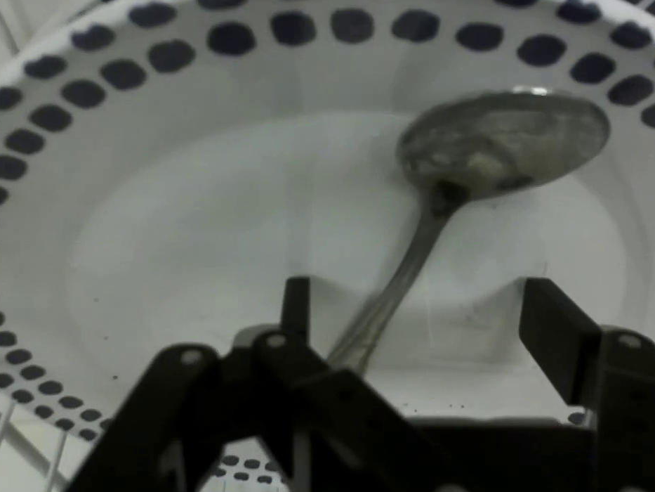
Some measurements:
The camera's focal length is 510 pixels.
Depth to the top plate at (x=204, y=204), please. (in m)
0.141

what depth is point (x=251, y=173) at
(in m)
0.135

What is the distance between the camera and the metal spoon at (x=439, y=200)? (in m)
0.138

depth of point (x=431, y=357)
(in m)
0.202

